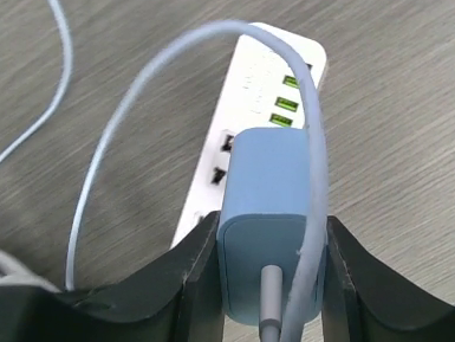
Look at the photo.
**Question:** Sliding a ruler held flat across the picture from its bottom edge upward, which of the light blue plug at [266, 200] or the white power strip does the ruler reach first?
1: the light blue plug
2: the white power strip
**Answer:** 1

**Question:** In a re-render with exponential distance fog, which would show weaker contrast, the light blue plug or the white power strip?
1: the white power strip
2: the light blue plug
**Answer:** 1

